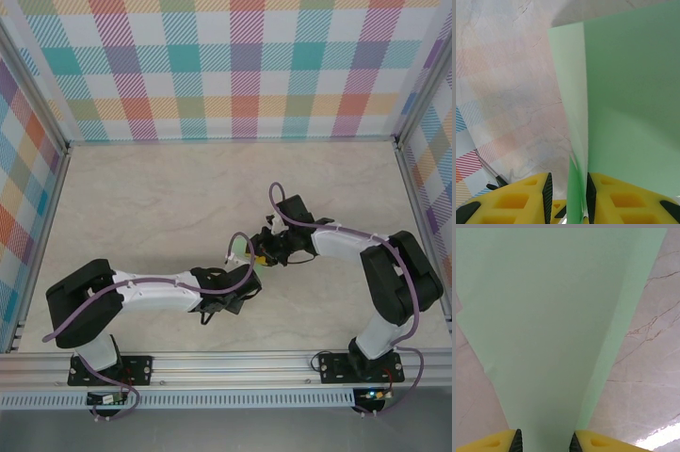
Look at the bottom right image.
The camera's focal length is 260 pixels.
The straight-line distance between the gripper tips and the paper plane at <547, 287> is 6.4 centimetres.
